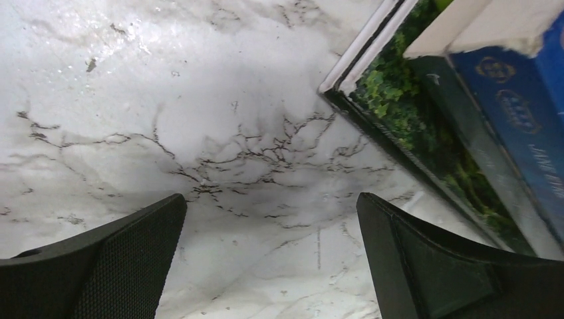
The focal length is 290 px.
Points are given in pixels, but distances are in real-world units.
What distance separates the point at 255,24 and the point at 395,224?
0.364ft

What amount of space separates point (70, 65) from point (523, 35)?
0.16m

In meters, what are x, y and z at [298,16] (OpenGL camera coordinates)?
(0.007, 0.074, -0.144)

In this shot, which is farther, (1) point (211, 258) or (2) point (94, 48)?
(1) point (211, 258)

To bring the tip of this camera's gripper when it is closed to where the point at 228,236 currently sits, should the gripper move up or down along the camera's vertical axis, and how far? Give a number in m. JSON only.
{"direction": "down", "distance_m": 0.024}

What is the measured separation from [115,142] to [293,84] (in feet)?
0.30

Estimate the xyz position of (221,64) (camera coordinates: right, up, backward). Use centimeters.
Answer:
(-3.1, 4.8, -14.0)

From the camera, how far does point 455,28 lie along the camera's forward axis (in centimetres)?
9.1

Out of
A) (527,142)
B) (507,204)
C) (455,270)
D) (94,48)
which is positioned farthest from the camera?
(507,204)

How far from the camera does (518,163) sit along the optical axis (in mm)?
109

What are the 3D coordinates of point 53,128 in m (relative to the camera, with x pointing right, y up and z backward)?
(-0.104, 0.015, -0.128)

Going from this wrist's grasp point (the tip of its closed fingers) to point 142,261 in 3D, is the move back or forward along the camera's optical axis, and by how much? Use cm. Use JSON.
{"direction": "back", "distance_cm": 4.7}

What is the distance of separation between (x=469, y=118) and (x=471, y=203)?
0.09 m

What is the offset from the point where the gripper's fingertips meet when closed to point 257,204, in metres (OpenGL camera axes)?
(-0.009, -0.005, -0.016)

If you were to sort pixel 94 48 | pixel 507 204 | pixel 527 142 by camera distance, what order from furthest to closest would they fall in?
pixel 507 204, pixel 94 48, pixel 527 142

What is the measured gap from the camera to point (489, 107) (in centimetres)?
9.5

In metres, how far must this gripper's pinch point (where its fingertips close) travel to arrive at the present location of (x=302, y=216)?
0.04

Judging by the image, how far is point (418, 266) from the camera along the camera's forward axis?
0.09m

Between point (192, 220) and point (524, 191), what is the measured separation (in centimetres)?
15.9

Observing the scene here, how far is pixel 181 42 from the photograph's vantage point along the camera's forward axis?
0.13 meters

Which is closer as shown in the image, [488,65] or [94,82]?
[488,65]

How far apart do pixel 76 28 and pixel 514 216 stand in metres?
0.23

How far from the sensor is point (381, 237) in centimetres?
11.4

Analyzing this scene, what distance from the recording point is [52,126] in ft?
0.42

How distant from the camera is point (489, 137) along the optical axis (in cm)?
11.0

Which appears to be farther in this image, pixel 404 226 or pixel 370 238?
pixel 370 238

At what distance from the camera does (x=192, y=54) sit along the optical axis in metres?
0.14
